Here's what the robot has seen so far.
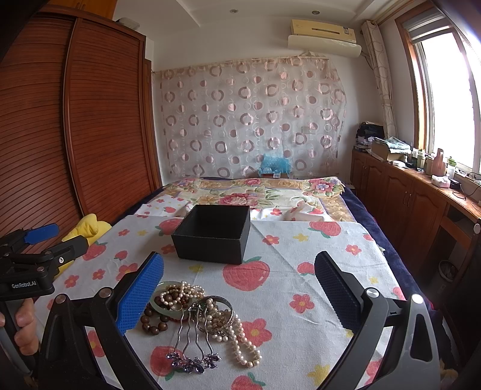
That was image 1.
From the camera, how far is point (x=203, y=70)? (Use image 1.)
Maybe 1.79 m.
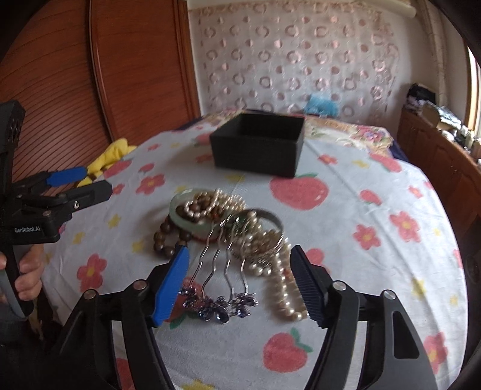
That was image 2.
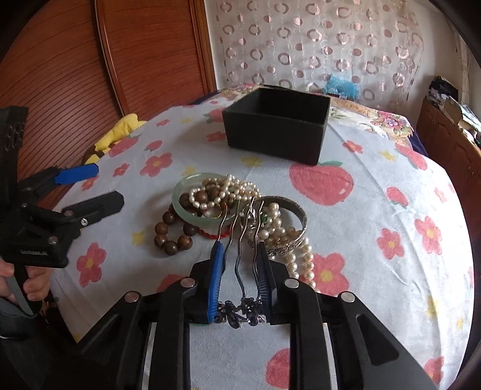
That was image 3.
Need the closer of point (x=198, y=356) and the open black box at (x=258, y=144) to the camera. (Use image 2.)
Point (x=198, y=356) is nearer the lens.
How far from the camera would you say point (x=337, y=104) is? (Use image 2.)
I'd estimate 1.63 m.
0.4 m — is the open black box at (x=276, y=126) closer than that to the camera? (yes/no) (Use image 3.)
Yes.
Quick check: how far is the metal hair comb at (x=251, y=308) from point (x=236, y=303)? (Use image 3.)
Best guess: 0.04 m.
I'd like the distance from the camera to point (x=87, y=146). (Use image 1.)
Around 0.73 m.
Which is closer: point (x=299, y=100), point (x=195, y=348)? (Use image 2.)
Looks like point (x=195, y=348).
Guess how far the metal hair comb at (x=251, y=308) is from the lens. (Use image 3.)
Somewhere near 0.09 m.
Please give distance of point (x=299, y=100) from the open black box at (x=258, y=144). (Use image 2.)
Close to 1.99 m.
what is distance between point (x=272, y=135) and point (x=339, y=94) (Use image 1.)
Close to 0.99 m.
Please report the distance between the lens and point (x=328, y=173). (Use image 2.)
Its depth is about 0.26 m.
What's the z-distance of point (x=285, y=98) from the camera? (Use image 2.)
Around 1.82 m.
